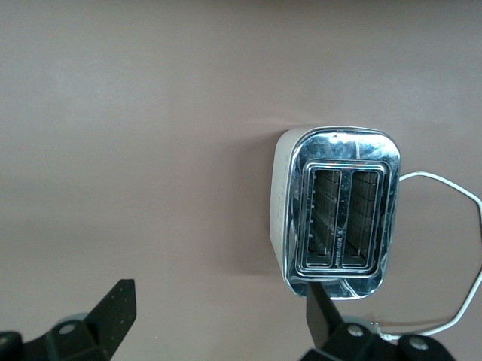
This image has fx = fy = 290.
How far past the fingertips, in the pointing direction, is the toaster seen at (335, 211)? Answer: 23.7 centimetres or so.
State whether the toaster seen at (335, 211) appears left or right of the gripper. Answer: I'd say right.
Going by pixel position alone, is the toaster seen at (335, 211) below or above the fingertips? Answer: The toaster seen at (335, 211) appears above the fingertips in the picture.
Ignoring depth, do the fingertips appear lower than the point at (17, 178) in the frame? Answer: Yes.
